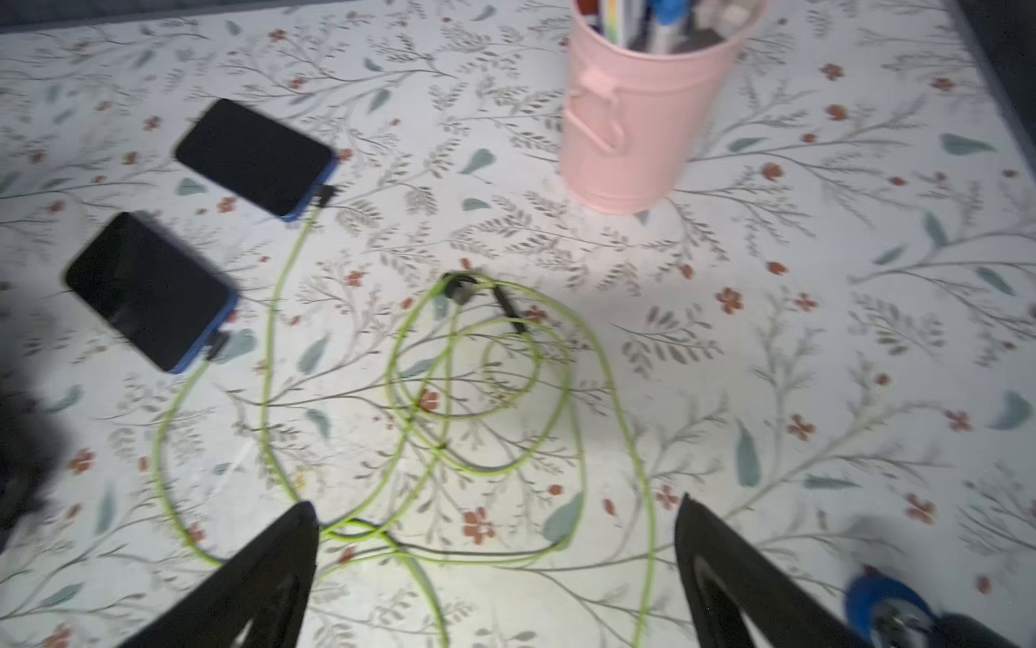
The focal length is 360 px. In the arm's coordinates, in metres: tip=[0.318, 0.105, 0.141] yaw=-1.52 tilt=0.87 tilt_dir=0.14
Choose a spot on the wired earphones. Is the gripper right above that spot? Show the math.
Wired earphones: at (493, 471)
Going straight down, the gripper lands at: (525, 503)
Error right in the image ≈ -0.018 m
Error up in the image ≈ 0.016 m
Image right, in the arm's axes = (cos(yaw), sin(yaw)) = (cos(-1.52), sin(-1.52)) = (0.051, -0.999)
Image up, in the arm's axes = (-sin(yaw), cos(yaw)) = (0.999, 0.051)
Move = error right · image right + error up · image up = -0.018 · (0.051, -0.999) + 0.016 · (0.999, 0.051) = (0.015, 0.019) m
New position = tip + move = (0.318, 0.105) + (0.015, 0.019) = (0.333, 0.124) m
Length of the move = √(0.015² + 0.019²) = 0.024 m
Lined up (within 0.02 m)? 0.024 ≥ 0.02, so no
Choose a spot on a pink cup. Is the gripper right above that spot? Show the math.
Pink cup: at (633, 141)
Going straight down, the gripper lands at: (525, 503)
Error right in the image ≈ 0.065 m
Error up in the image ≈ 0.173 m
Image right, in the arm's axes = (cos(yaw), sin(yaw)) = (cos(-1.52), sin(-1.52)) = (0.051, -0.999)
Image up, in the arm's axes = (-sin(yaw), cos(yaw)) = (0.999, 0.051)
Move = error right · image right + error up · image up = 0.065 · (0.051, -0.999) + 0.173 · (0.999, 0.051) = (0.176, -0.056) m
New position = tip + move = (0.318, 0.105) + (0.176, -0.056) = (0.494, 0.049) m
Length of the move = √(0.176² + (-0.056)²) = 0.185 m
Lined up (within 0.02 m)? 0.185 ≥ 0.02, so no
